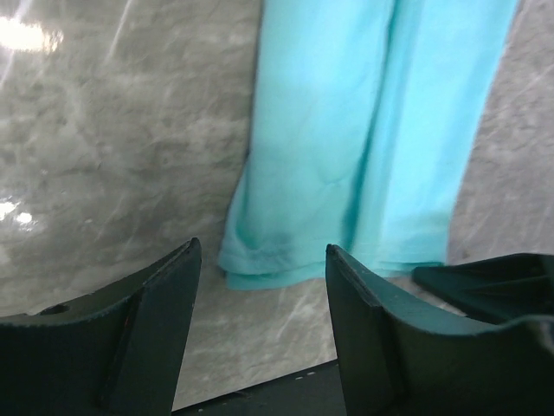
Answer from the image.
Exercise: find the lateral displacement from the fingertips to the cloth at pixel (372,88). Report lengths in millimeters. 62 millimeters to the right
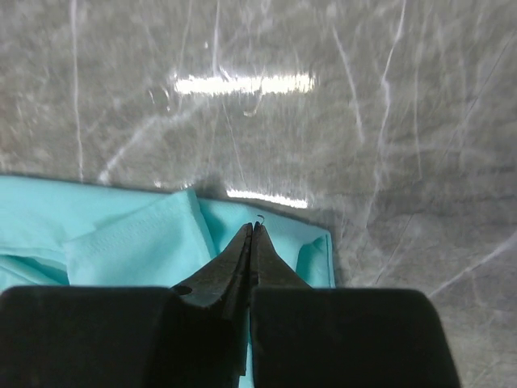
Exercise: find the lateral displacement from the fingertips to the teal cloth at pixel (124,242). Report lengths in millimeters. 94 millimeters to the left
